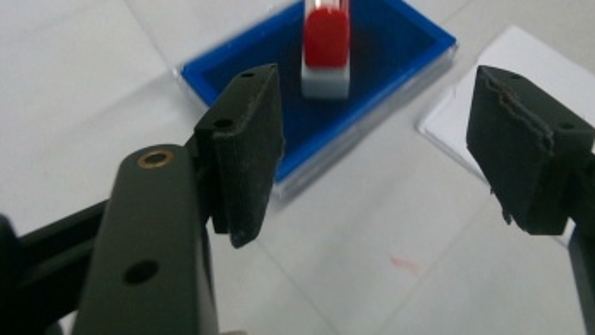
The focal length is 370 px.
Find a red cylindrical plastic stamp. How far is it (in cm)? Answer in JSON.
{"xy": [328, 30], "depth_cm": 16.6}
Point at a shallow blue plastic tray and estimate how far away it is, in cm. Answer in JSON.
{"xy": [400, 42], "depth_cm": 21.7}
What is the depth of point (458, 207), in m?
0.18
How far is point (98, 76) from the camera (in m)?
0.21
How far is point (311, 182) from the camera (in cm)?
18.4
